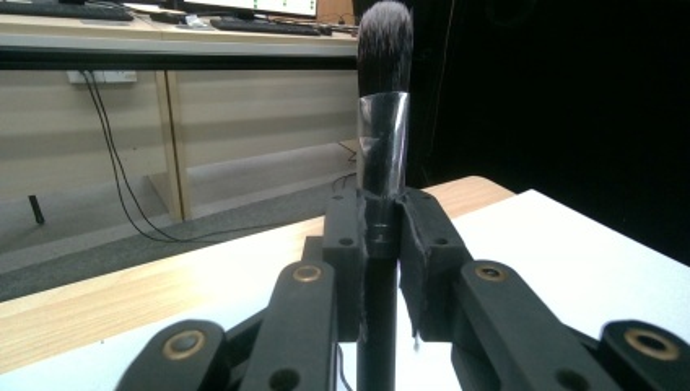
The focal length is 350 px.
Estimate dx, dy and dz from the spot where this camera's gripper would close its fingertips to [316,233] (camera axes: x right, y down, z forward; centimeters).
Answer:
(-4.5, 4.0, 32.4)

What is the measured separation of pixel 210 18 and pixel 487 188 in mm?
1043

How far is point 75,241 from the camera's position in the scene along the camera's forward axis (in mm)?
1294

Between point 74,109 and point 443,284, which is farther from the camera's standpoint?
point 74,109

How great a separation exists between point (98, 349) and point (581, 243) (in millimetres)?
529

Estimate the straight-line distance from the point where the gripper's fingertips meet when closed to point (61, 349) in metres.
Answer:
0.296

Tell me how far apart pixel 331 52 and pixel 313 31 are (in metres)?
0.247

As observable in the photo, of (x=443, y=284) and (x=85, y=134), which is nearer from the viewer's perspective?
(x=443, y=284)

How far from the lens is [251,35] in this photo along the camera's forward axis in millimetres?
966

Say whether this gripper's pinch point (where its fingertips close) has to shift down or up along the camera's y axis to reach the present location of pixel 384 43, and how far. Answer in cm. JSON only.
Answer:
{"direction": "up", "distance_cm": 4.2}

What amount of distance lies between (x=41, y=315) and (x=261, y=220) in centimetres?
128.6

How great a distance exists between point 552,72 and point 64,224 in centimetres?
177.7

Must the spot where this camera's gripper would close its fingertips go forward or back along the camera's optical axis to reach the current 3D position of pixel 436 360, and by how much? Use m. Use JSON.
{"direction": "forward", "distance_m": 0.165}

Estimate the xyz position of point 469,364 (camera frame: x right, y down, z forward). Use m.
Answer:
(0.024, 0.032, 0.067)

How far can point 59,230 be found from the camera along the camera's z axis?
133.0 centimetres

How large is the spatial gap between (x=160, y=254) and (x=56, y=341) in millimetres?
1120

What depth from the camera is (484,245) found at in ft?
1.401

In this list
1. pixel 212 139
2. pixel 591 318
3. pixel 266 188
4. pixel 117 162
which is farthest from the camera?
pixel 266 188

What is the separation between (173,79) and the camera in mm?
1190

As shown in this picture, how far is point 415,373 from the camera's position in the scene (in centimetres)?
26.6

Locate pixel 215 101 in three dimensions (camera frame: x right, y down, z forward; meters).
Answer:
(-0.486, -0.350, 1.316)

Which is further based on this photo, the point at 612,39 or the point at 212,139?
the point at 212,139

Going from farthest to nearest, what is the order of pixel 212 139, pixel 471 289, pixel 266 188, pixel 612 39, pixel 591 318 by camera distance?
1. pixel 266 188
2. pixel 212 139
3. pixel 612 39
4. pixel 591 318
5. pixel 471 289

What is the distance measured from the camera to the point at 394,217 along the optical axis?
8.7 centimetres

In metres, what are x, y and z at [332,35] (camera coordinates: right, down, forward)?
(-0.048, -0.604, 1.325)

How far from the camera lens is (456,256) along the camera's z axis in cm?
7.2

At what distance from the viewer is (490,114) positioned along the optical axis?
3.947 ft
